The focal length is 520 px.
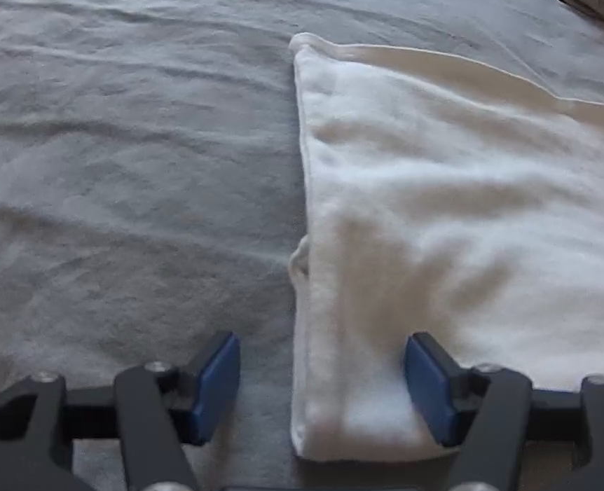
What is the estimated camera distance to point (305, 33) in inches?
12.58

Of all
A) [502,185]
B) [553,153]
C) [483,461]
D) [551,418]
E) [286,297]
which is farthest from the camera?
[553,153]

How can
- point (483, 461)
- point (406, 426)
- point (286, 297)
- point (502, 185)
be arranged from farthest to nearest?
point (502, 185) → point (286, 297) → point (406, 426) → point (483, 461)

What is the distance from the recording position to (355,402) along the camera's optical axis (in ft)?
0.46

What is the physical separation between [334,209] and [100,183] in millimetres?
93

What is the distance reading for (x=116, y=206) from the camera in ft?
0.63

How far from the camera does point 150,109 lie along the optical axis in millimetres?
233

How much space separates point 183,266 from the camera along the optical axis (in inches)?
7.12

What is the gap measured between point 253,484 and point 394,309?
0.234 ft

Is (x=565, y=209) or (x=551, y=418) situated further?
(x=565, y=209)

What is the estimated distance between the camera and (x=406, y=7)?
1.280 feet

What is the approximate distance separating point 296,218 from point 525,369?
0.10 m

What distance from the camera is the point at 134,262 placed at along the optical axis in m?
0.18

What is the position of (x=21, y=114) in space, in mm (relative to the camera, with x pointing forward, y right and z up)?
(213, -130, 59)

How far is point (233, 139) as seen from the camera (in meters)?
0.23

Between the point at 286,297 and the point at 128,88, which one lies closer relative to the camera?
the point at 286,297

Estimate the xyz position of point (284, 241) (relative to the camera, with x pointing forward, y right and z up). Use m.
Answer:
(0.199, -0.007, 0.002)

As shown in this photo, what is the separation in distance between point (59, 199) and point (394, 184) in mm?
130

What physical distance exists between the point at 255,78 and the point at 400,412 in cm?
19.4

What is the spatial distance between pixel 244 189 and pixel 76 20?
0.17 meters

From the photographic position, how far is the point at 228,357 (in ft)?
0.43

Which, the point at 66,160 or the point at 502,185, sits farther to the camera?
the point at 502,185

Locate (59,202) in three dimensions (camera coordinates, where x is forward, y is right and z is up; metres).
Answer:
(0.186, -0.093, 0.016)
